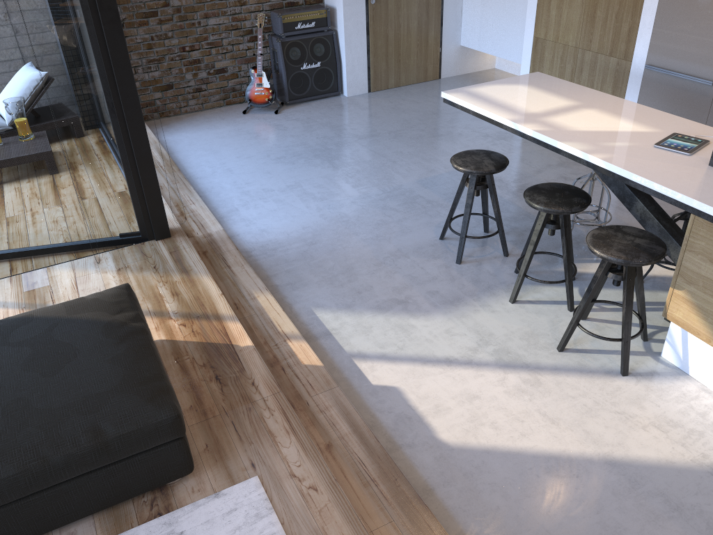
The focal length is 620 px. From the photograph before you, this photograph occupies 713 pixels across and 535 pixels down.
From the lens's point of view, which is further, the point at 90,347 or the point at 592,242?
the point at 592,242

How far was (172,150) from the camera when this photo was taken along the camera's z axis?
19.2 feet

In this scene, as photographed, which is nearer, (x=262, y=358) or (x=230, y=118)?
(x=262, y=358)

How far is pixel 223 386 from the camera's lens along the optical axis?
2.80 m

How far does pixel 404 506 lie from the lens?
235cm

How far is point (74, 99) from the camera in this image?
11.4ft

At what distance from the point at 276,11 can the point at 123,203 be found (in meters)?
3.63

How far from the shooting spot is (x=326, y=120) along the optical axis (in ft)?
21.0

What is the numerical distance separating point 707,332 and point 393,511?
163 centimetres

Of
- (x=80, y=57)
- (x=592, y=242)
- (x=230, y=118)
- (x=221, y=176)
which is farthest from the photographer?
(x=230, y=118)

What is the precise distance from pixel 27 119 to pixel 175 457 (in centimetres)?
230

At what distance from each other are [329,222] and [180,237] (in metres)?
1.09

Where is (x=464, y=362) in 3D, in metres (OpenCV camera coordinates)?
(0.56, 0.44, 3.17)

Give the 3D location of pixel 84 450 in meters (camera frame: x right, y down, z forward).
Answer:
(-0.92, 0.58, 2.08)

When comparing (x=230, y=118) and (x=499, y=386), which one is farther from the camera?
(x=230, y=118)

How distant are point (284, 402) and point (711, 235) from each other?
1960 millimetres

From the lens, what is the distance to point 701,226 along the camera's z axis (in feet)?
8.66

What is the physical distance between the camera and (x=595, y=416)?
283 centimetres

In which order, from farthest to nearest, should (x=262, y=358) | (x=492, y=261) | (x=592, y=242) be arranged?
(x=492, y=261)
(x=262, y=358)
(x=592, y=242)

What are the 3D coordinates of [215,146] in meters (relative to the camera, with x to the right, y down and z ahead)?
(-1.35, -1.24, 5.90)

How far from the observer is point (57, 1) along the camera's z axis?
10.5 ft

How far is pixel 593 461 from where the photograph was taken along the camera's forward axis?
2615mm

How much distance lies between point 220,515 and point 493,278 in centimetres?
224
